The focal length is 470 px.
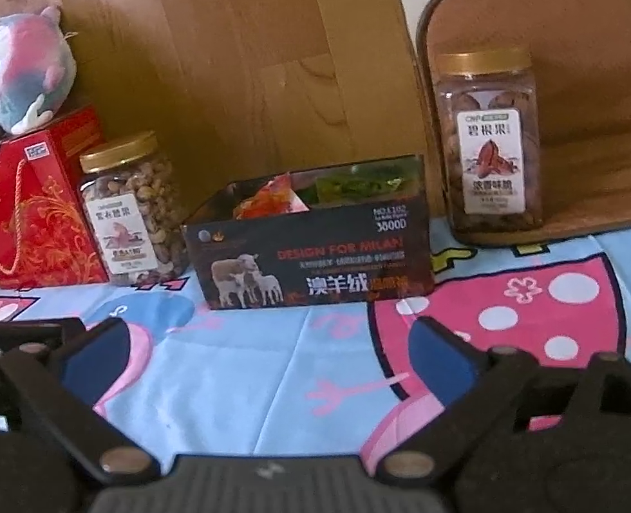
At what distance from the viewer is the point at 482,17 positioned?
1.394 ft

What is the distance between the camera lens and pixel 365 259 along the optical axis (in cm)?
36.9

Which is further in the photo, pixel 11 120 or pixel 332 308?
pixel 11 120

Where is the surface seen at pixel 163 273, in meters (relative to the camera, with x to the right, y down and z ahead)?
(-0.161, 0.020, 0.494)

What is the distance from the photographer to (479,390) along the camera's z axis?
0.258 ft

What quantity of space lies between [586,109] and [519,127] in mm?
150

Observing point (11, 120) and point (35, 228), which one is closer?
point (11, 120)

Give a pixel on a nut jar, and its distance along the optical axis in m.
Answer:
(134, 211), 0.460 m

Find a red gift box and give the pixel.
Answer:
[28,208]

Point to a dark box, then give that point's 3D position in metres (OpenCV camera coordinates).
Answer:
[317,260], at (0.002, 0.003, 0.377)

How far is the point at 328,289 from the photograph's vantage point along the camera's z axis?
38.7 centimetres

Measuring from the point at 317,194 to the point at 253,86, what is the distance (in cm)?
17.4

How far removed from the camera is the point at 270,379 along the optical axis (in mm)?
324

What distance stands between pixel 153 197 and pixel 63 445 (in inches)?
17.44

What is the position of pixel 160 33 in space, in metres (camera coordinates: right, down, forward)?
(-0.180, -0.261, 0.499)

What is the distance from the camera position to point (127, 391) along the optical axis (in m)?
0.334

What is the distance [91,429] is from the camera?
0.063 metres

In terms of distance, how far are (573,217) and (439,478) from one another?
41.5 centimetres

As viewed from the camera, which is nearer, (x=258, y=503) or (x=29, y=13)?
(x=258, y=503)

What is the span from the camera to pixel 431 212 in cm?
51.1
